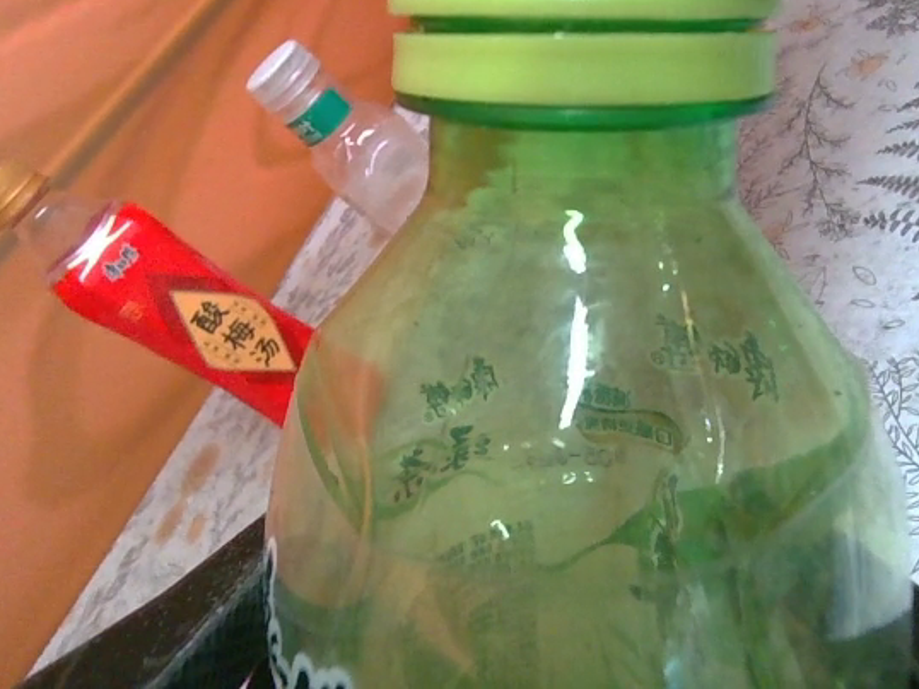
If a robot that mixes up left and right were told to grab the one on the right in this view, which of the white cap near x=284, y=74 or the green bottle near x=588, y=459 would it grab? Answer: the white cap
Of the white cap near x=284, y=74 and the green bottle near x=588, y=459, is the green bottle near x=588, y=459 the one that isn't nearer the camera? Answer: no
Moving a pointer rightward across the image, is the white cap near x=284, y=74 reached after the green bottle near x=588, y=459? Answer: no
First claim: the green bottle near x=588, y=459 is nearer the camera than the white cap near x=284, y=74. Second claim: the white cap near x=284, y=74 is nearer the camera than the green bottle near x=588, y=459. Which is false, the second claim or the first claim? Answer: the second claim
